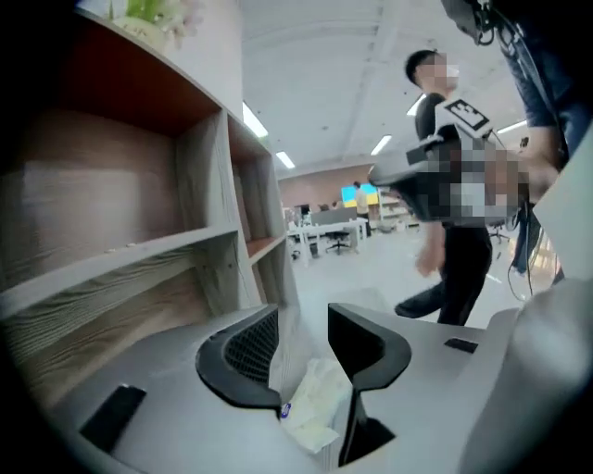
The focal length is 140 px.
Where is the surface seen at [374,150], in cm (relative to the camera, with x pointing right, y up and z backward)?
(223.6, 259.1, -351.3)

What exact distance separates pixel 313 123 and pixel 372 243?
322.0cm

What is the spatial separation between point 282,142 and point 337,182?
235.0 centimetres

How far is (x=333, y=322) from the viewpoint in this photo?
0.270ft

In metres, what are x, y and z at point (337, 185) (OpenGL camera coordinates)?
(1.310, 1.780, -4.609)

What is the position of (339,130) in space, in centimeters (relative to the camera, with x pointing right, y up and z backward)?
(96.2, 259.8, -285.3)

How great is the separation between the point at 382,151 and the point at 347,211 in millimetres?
3178

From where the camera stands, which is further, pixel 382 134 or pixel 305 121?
pixel 382 134

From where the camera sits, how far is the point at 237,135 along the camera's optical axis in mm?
271

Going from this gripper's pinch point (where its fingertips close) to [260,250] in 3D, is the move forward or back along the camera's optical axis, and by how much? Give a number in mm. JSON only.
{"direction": "forward", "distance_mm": 174}

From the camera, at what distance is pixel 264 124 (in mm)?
2268

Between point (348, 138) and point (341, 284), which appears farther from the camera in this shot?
point (348, 138)

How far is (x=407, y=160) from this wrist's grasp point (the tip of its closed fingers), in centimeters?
18.8

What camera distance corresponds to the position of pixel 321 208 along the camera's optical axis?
11.621 ft

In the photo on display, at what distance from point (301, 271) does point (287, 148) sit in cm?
325.5

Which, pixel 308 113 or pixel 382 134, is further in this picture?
pixel 382 134

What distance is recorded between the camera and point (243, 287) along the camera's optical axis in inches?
9.30

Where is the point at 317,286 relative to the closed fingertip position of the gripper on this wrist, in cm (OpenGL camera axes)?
(25.9, -70.7, -195.3)

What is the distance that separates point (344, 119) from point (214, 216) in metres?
3.515

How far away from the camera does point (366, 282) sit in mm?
1871

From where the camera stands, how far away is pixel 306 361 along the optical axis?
0.292m

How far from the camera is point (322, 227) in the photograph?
8.167ft

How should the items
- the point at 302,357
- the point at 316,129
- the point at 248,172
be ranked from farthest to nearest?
the point at 316,129 → the point at 248,172 → the point at 302,357

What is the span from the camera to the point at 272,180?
1.431 ft

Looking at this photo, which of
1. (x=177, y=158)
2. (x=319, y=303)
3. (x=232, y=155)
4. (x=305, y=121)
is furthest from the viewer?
(x=305, y=121)

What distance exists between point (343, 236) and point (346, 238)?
24.4 centimetres

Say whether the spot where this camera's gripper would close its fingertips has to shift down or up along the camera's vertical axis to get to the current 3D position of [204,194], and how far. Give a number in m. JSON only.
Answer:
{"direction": "up", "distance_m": 0.127}
